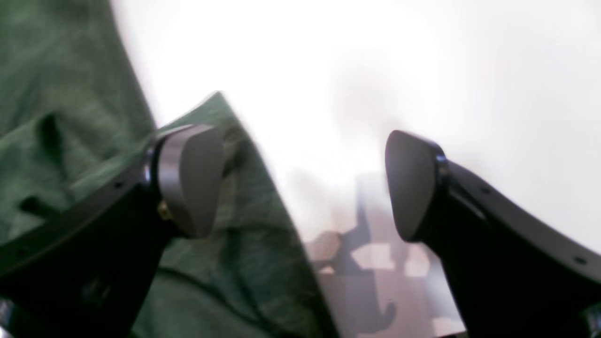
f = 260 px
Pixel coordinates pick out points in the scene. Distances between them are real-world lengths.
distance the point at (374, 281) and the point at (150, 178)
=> roughly 136mm
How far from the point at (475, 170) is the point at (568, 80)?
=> roughly 66mm
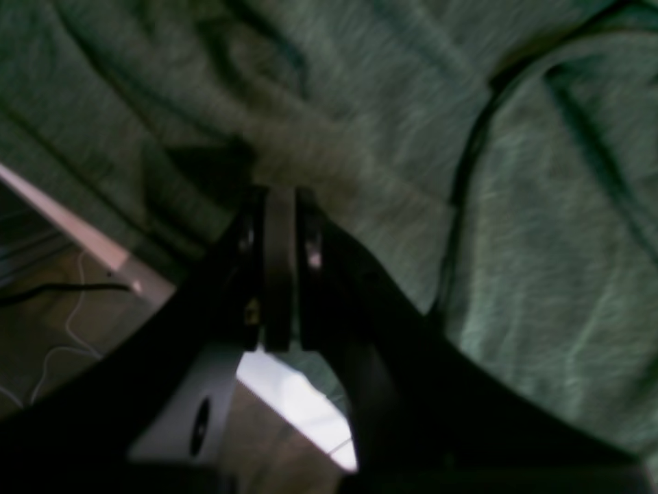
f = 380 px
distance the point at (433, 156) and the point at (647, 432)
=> roughly 154mm
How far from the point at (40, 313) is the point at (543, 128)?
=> roughly 1178mm
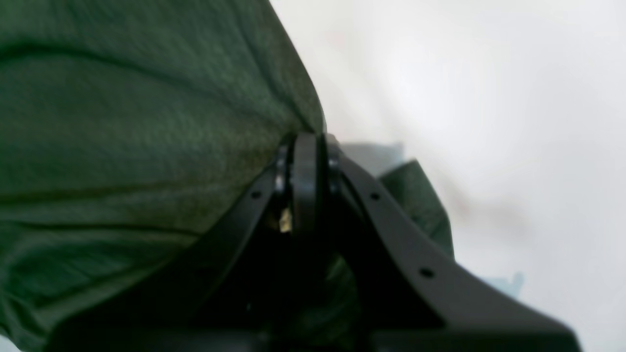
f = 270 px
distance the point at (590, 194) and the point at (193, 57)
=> roughly 191mm
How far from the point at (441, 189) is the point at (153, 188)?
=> roughly 135mm
